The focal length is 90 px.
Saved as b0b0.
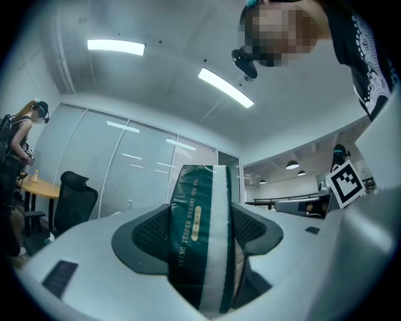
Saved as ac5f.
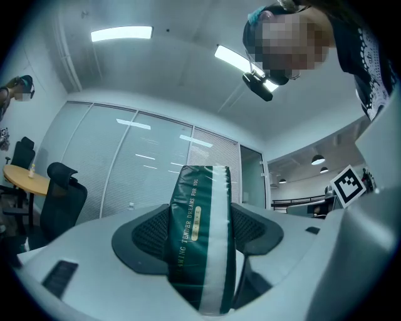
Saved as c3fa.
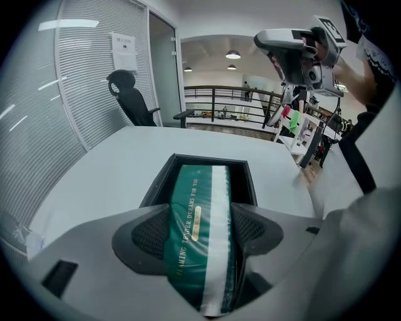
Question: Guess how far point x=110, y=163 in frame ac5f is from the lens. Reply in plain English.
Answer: Around 1.1 metres.

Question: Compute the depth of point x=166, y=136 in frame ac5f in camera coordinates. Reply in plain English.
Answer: It's about 1.5 metres away.

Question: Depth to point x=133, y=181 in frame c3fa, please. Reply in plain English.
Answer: That's 0.2 metres.

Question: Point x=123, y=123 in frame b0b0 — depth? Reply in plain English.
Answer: Its depth is about 1.5 metres.

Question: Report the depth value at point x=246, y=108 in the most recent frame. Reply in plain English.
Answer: The camera is 2.1 metres from point x=246, y=108 in the most recent frame.

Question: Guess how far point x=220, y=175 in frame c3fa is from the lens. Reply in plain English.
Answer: It's about 0.1 metres away.

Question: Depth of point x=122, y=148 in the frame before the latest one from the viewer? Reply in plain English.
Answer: 1.2 metres, roughly.

